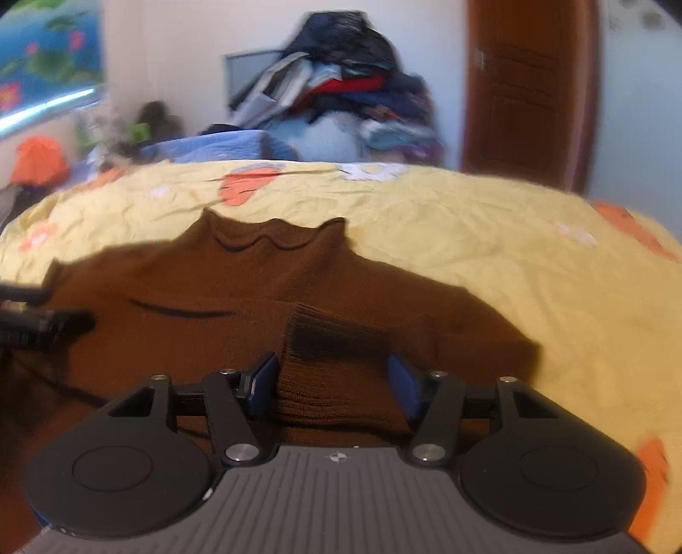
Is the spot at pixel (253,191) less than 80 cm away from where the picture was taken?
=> yes
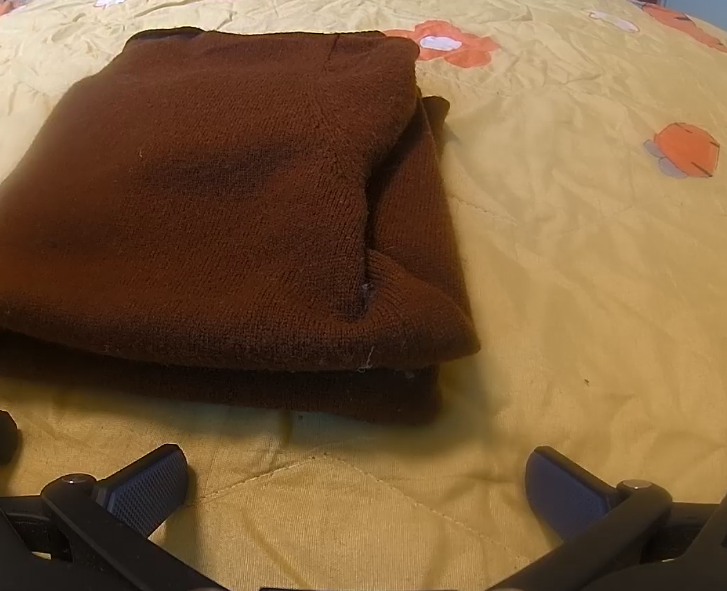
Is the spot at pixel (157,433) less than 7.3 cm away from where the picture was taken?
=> no
